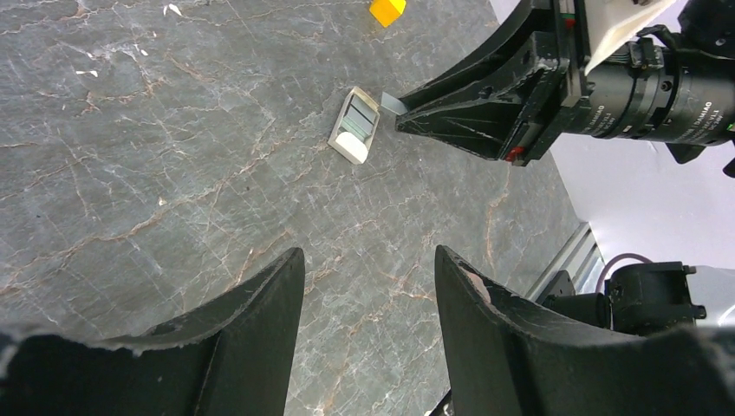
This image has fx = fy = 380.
At what distance from the camera does the surface at column 419, row 159 appear? Answer in centimetres.
Around 37.5 centimetres.
dist the surface at column 110, row 150 to the surface at column 436, row 381? Answer in centimetres.
That's roughly 27.8 centimetres.
In terms of distance to the camera, which is greater: the surface at column 436, row 381 or the surface at column 506, row 138?
Looks like the surface at column 436, row 381.
Depth of the surface at column 511, row 85 from the viewer? Answer in centimetres.
The camera is 20.6 centimetres from the surface at column 511, row 85.
Tell me which of the surface at column 536, row 170 and the surface at column 527, row 40 sits nearer to the lens.
Pretty sure it's the surface at column 527, row 40.
Estimate depth: the surface at column 110, row 150. Answer in centimetres.
18.9 centimetres from the camera.
